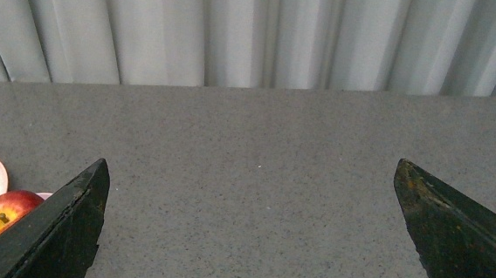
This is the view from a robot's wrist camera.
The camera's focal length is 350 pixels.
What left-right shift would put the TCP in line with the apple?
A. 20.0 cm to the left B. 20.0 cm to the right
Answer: A.
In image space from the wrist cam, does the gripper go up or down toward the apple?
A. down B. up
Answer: A.
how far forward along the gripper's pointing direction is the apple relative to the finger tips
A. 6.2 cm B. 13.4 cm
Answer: B.
